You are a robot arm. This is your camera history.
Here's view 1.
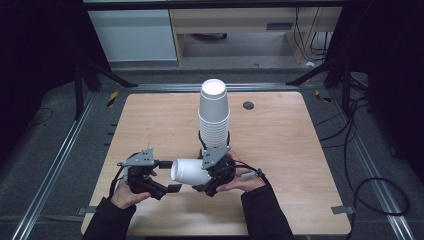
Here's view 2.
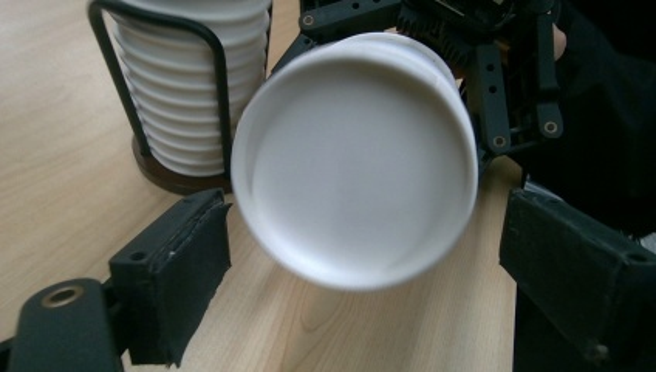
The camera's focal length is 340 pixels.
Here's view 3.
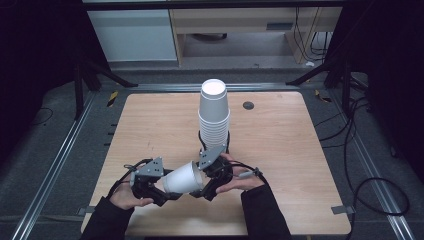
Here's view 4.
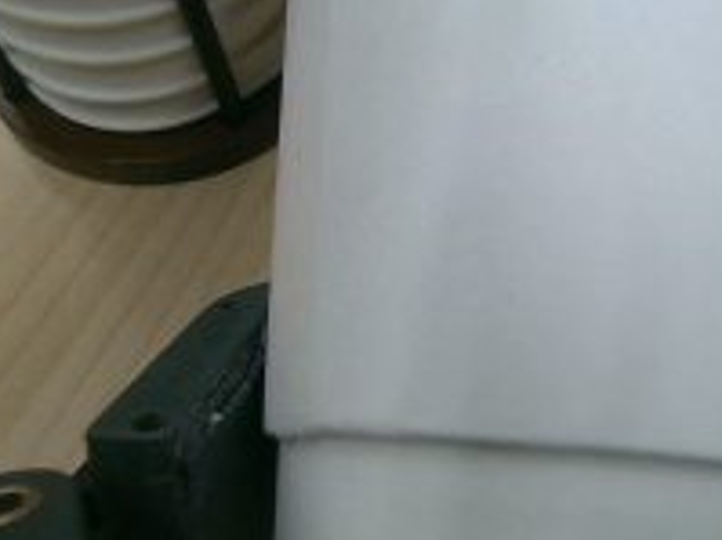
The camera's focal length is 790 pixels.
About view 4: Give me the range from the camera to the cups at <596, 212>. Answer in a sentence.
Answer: From where the picture was taken, the cups at <596, 212> is about 57 millimetres away.
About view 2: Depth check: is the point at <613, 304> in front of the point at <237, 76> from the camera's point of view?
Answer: Yes.
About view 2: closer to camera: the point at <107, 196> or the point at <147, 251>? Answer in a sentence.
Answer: Between the point at <107, 196> and the point at <147, 251>, the one more in the foreground is the point at <147, 251>.
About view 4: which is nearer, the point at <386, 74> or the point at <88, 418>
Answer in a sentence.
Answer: Depth-wise, of the point at <386, 74> and the point at <88, 418>, the nearer is the point at <386, 74>.
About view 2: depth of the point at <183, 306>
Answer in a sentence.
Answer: The camera sees the point at <183, 306> at a depth of 73 millimetres.
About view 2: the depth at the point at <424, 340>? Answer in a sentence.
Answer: From where the picture was taken, the point at <424, 340> is about 212 millimetres away.
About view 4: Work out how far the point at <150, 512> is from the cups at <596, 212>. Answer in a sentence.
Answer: The point at <150, 512> and the cups at <596, 212> are 45 millimetres apart.
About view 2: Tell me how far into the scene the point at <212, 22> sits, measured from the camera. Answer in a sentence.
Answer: The z-distance from the camera to the point at <212, 22> is 168 millimetres.
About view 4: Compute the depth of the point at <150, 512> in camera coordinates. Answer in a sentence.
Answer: The z-distance from the camera to the point at <150, 512> is 70 millimetres.
